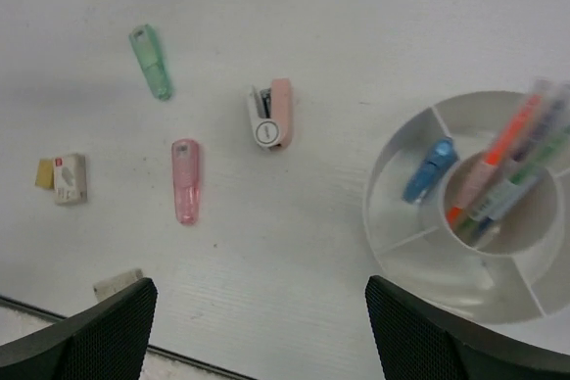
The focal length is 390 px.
Suppose another picture is butted against this photo's left edge. Is the round white organizer @ (514, 279) nearer that shared border than the opposite edge?
A) yes B) no
Answer: B) no
Pushing it toward the image centre, which direction does the orange-green pen @ (482, 173) go: right or left?
A) right B) left
Answer: B) left
